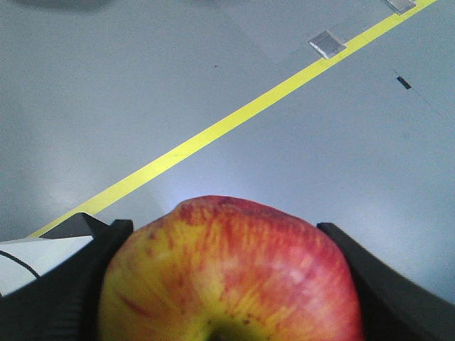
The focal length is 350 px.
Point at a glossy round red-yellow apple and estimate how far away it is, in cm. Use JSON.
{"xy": [231, 269], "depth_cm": 7.9}
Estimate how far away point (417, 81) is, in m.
1.398
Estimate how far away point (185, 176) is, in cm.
118.2
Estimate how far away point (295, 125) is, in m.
1.284
